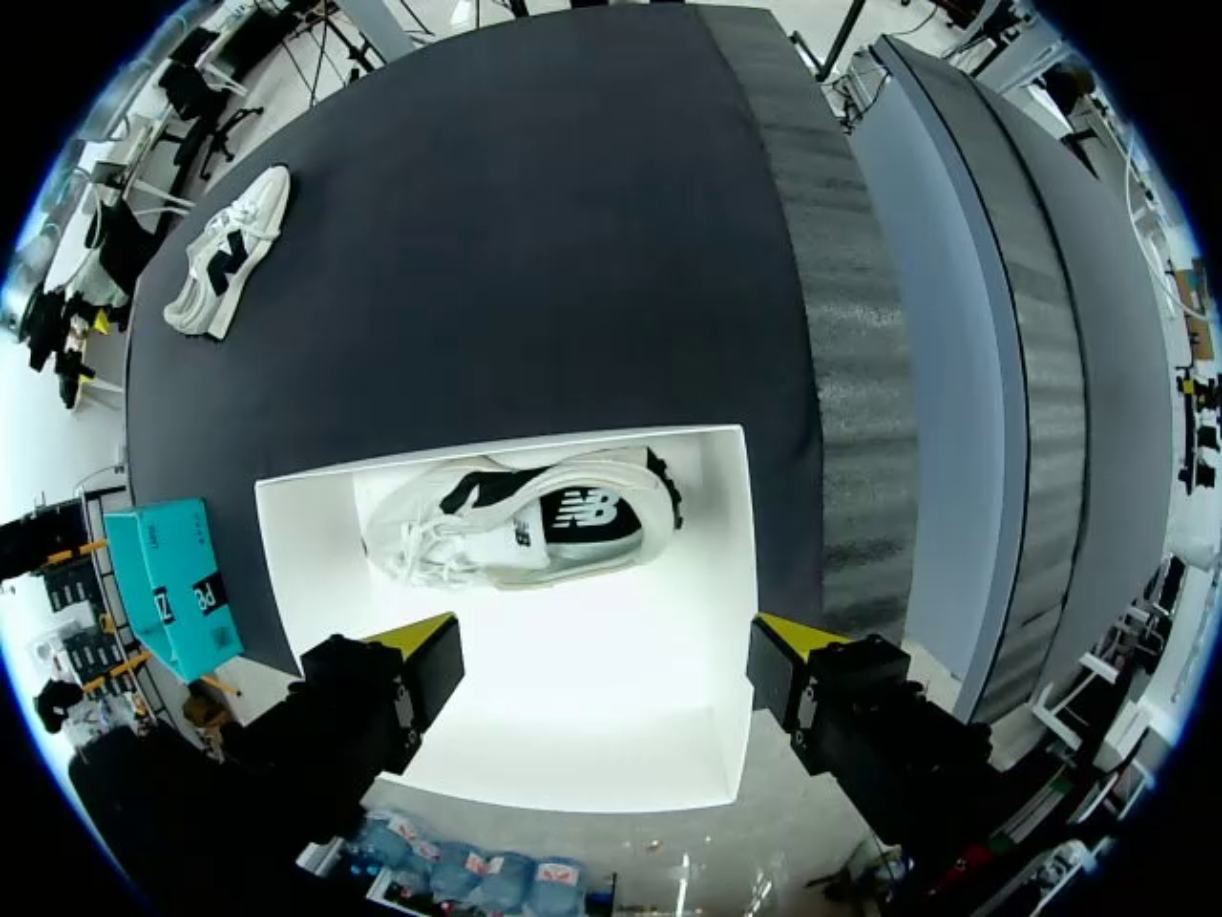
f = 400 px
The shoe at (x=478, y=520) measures 3.5 inches across.
